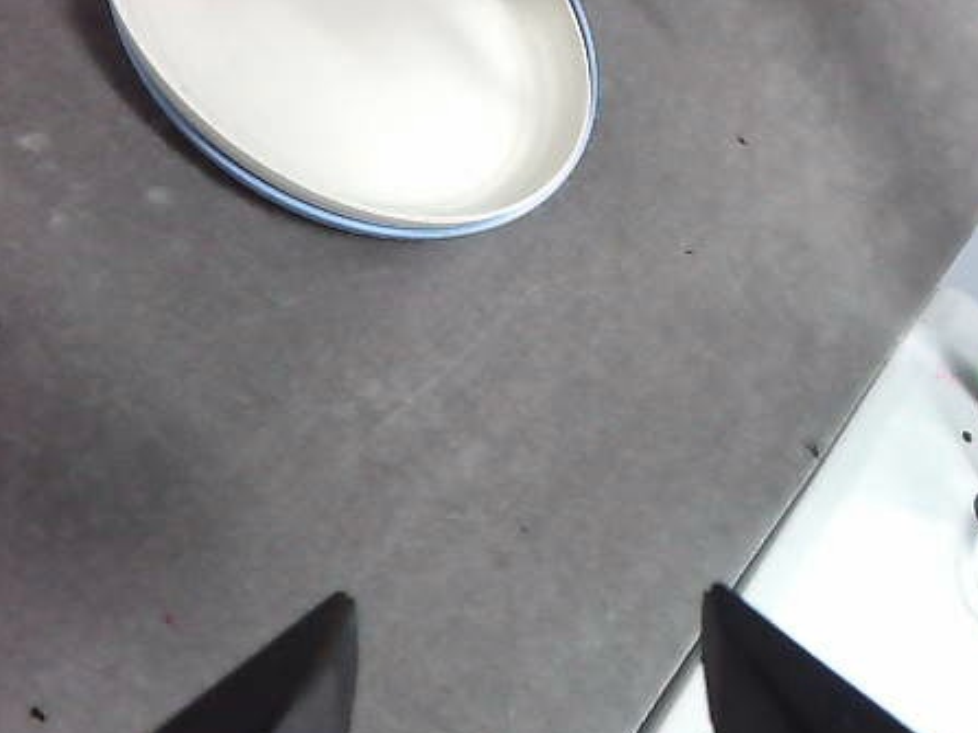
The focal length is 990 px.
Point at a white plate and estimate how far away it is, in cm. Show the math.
Pixel: (320, 7)
Edge pixels: (127, 44), (589, 44)
Apparent span = 589 - 127 = 462 px
Actual span ~ 19.2 cm
Distance = focal length * actual span / apparent span = 990 * 19.2 / 462 = 41.1 cm
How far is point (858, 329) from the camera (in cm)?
48.9
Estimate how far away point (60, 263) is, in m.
0.33
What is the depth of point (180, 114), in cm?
35.4
